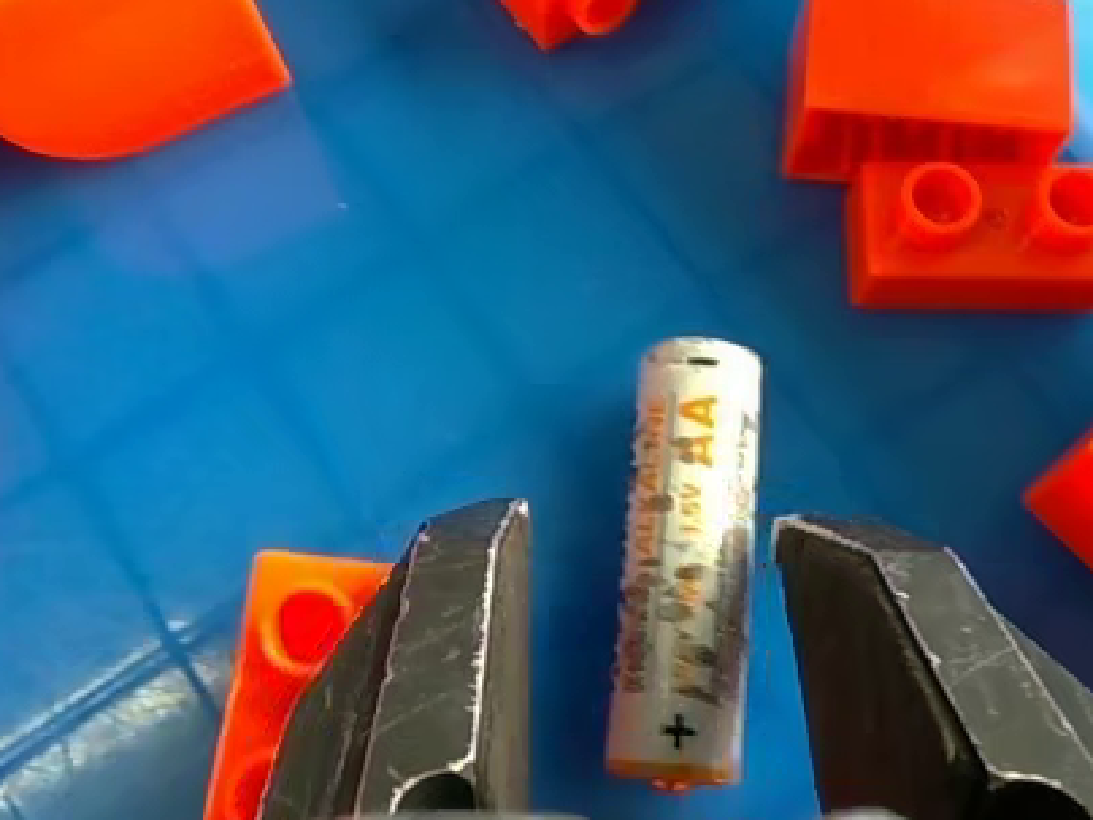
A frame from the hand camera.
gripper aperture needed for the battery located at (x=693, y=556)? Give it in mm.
13 mm

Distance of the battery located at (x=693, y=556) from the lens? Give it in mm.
114 mm

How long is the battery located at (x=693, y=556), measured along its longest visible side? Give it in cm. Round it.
5 cm

